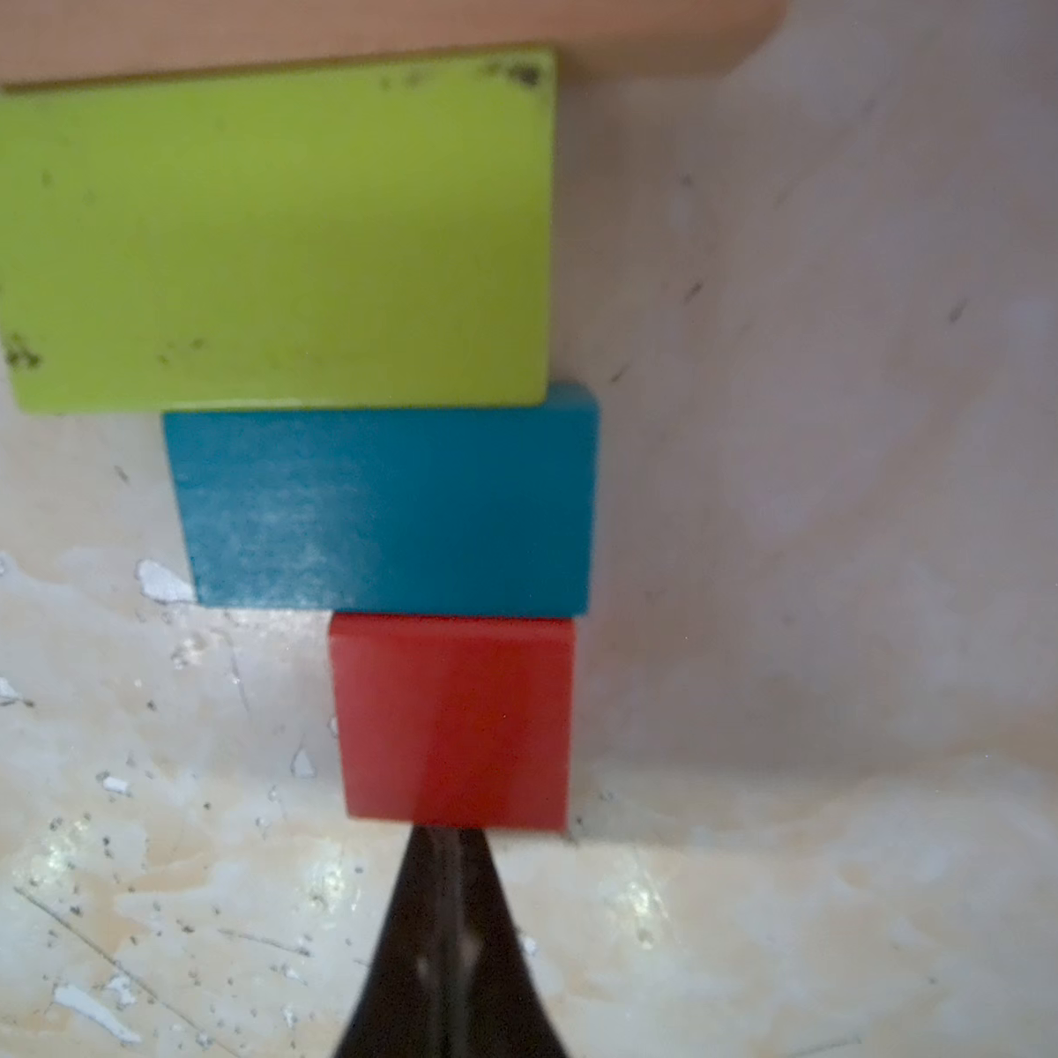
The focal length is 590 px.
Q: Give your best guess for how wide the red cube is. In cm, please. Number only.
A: 3.0
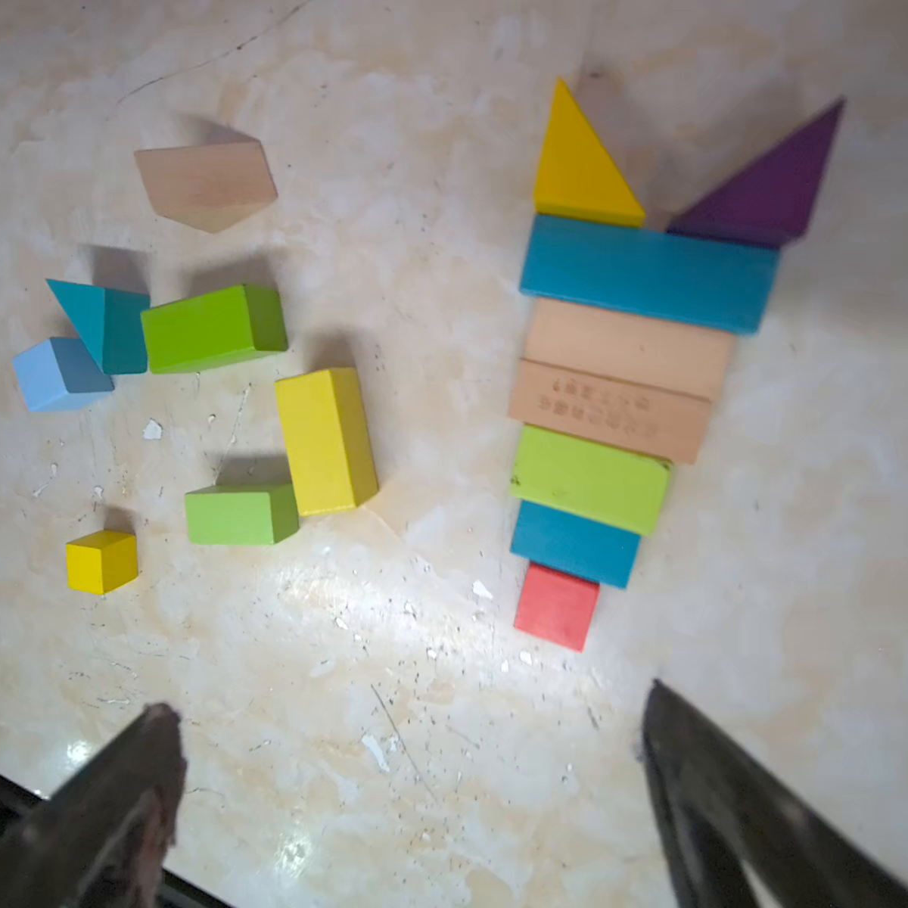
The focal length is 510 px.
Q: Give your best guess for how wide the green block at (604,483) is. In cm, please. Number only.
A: 2.9
